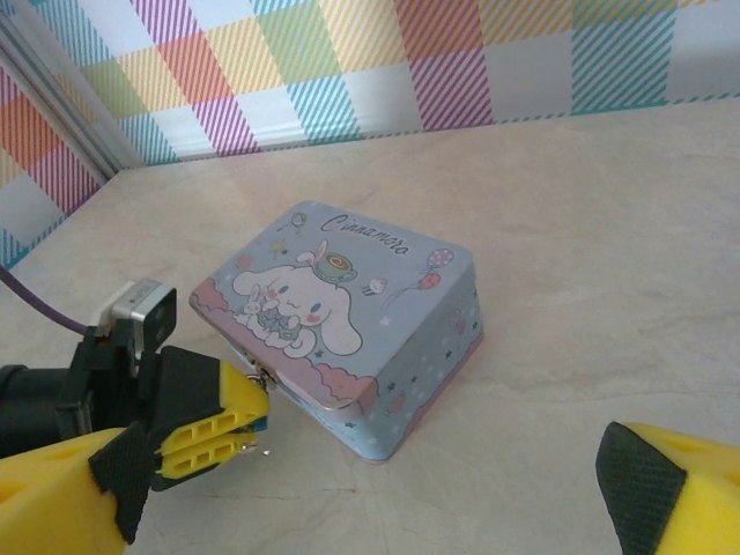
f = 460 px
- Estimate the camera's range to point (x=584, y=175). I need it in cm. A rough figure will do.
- 41 centimetres
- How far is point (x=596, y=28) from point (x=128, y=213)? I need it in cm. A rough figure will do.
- 63 centimetres
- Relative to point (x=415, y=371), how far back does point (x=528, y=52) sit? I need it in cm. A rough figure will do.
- 21 centimetres
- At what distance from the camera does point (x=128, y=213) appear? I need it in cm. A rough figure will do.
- 66 centimetres
